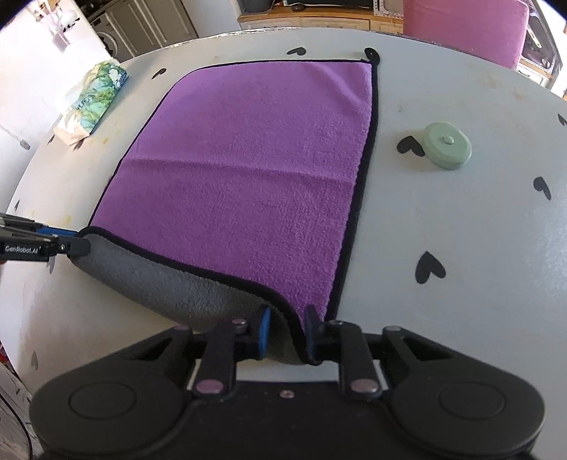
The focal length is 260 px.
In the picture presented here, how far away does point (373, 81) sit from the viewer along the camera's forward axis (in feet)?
0.807

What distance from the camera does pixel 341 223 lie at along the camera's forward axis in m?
0.196

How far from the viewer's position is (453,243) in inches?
6.96

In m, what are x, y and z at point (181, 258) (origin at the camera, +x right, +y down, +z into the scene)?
(-0.091, 0.011, 0.211)

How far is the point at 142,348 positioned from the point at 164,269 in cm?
13.8

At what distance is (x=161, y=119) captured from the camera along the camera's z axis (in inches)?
11.43

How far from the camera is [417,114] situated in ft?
0.737

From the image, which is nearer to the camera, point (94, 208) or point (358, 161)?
point (358, 161)

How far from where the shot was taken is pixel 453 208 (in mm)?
186

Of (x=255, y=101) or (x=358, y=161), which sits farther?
(x=255, y=101)

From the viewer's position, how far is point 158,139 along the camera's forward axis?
0.275m

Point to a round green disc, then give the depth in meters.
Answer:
[448,145], 0.193 meters

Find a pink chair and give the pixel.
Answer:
[464, 25]

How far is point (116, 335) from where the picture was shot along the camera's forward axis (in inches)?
7.94

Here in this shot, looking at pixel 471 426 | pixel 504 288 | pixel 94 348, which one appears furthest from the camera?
pixel 94 348

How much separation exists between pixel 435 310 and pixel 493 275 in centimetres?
6.1

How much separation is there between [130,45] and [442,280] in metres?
3.110

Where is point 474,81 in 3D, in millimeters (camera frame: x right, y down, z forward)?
(245, -217, 232)

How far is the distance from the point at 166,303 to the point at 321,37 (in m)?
0.405
